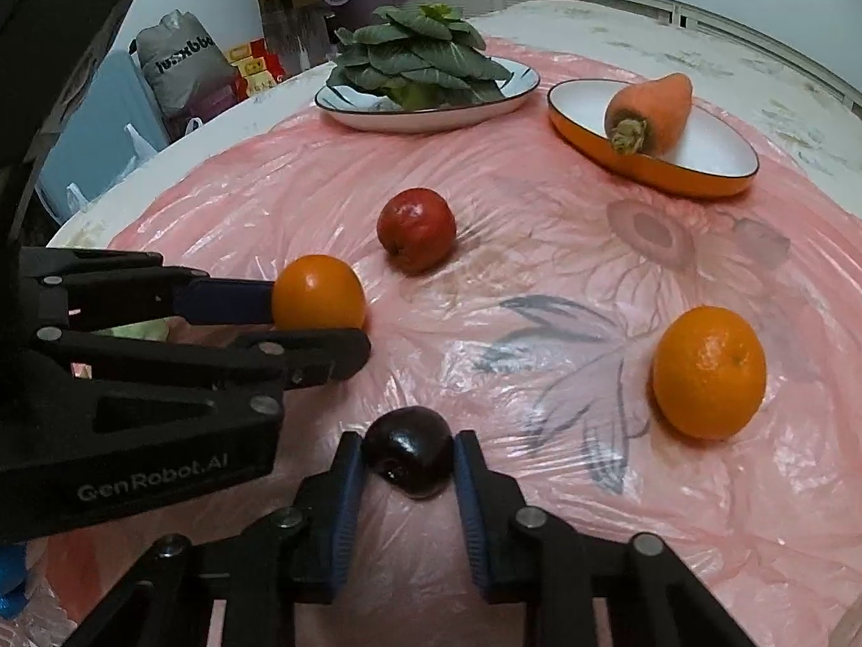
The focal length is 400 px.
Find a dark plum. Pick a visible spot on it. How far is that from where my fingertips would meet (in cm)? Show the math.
Where the fingertips would meet: at (410, 449), depth: about 12.9 cm
Dark plum: at (410, 452), depth: about 10.7 cm
Ahead = object depth - fingertip depth = 10.7 - 12.9 = -2.2 cm
Right of the fingertips: about 0.0 cm
Down from the fingertips: about -0.5 cm
Distance = sqrt(ahead^2 + right^2 + down^2) = sqrt((-2.2)^2 + 0.0^2 + (-0.5)^2) = 2.3 cm
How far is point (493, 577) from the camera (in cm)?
6.5
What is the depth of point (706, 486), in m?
0.09
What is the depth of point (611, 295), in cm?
14.4
